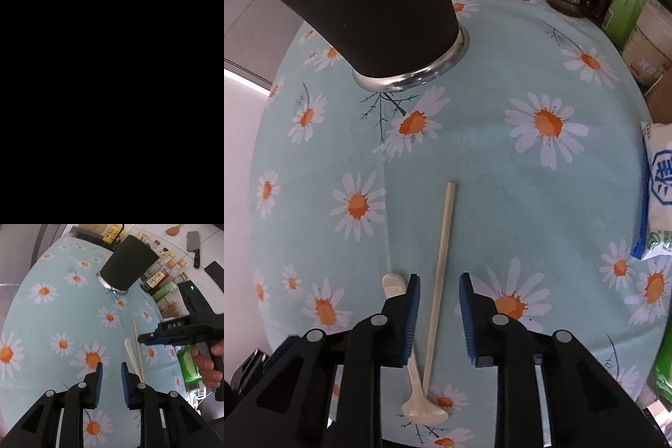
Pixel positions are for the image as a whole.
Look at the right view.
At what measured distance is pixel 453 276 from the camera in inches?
5.42

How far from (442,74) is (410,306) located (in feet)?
0.562

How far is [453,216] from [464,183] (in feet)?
0.075

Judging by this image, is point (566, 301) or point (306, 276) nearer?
point (566, 301)

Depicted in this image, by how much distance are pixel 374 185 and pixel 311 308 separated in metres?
0.136

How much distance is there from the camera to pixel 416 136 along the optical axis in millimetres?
145

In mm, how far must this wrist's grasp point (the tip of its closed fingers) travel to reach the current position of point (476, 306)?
43

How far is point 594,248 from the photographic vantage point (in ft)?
0.392

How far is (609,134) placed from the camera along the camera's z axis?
117 mm

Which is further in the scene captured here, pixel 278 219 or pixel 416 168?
pixel 278 219

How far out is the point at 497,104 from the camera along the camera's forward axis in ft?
0.442

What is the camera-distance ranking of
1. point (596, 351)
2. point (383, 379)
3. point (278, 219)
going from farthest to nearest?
point (278, 219) > point (383, 379) > point (596, 351)

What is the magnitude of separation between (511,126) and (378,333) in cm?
14.5

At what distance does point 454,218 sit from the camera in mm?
139

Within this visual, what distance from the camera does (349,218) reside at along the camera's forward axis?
0.155m

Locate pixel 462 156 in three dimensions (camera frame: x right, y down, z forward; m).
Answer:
(0.010, -0.046, 0.139)

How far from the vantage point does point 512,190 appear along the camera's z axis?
0.433ft

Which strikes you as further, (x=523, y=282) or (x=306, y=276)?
(x=306, y=276)

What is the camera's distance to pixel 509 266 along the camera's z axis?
131 mm

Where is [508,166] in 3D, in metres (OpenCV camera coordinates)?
(0.040, -0.038, 0.133)

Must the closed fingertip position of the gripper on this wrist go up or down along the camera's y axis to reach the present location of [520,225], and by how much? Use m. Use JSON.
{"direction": "up", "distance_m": 0.038}

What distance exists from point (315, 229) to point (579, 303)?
0.220 metres

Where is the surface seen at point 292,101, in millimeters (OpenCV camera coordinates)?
(-196, -160, 181)

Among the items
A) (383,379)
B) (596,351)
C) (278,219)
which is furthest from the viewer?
(278,219)

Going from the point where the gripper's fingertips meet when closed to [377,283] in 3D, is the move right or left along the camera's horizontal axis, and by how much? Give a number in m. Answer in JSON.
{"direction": "left", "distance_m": 0.048}

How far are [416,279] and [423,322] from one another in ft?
0.156

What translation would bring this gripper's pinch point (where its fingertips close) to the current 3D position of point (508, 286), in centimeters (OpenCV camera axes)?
(4.5, 0.2, 0.2)
